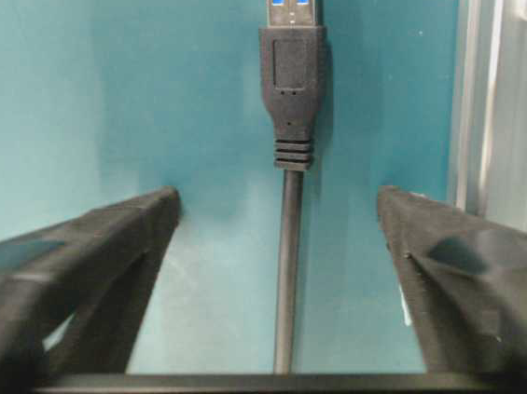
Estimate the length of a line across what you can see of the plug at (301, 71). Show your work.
Physical size ~ 1.5 cm
Edge pixels: (261, 71), (324, 71)
Size in the image = 324 - 261 = 63 px
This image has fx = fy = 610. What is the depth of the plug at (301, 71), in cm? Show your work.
Depth = focal length * physical size / size in the image = 610 * 1.5 / 63 = 14.5 cm
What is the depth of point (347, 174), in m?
0.16
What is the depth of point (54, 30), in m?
0.15
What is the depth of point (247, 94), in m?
0.16
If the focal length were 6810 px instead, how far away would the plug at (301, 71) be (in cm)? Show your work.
Depth = focal length * physical size / size in the image = 6810 * 1.5 / 63 = 162.1 cm
